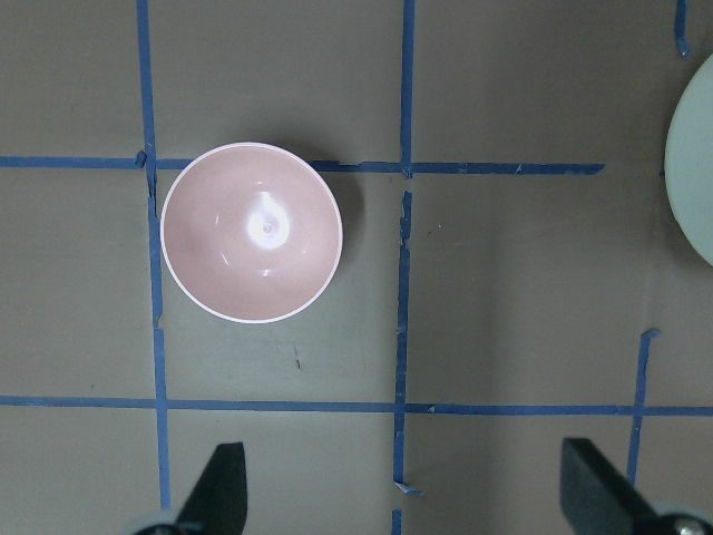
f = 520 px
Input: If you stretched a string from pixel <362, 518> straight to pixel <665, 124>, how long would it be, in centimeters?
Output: 48.6
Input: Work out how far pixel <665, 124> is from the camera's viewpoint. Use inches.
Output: 18.7
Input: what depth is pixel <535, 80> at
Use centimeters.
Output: 46.9
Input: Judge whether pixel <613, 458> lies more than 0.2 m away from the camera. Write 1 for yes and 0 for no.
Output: 1
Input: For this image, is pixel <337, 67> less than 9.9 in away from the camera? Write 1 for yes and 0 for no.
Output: 0
